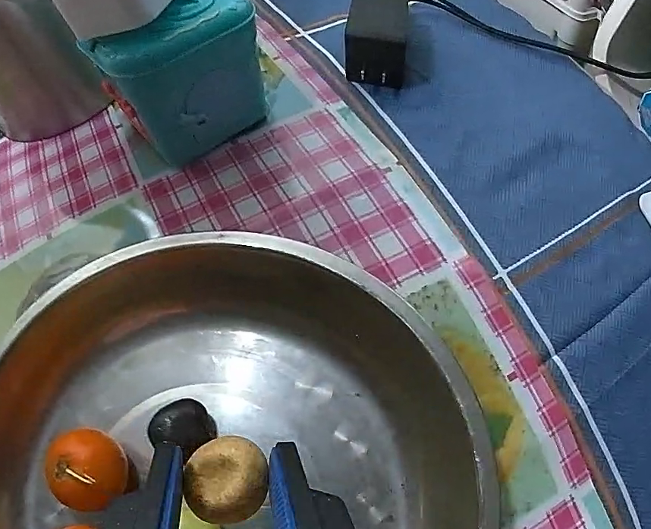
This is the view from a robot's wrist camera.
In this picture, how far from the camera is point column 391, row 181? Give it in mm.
Roughly 245 mm
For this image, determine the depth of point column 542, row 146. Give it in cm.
Roughly 26.1 cm
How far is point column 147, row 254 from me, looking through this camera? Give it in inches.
Roughly 7.5 in
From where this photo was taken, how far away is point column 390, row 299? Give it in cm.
Roughly 17.8 cm
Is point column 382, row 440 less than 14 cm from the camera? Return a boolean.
False
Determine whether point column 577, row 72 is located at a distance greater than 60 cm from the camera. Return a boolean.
False
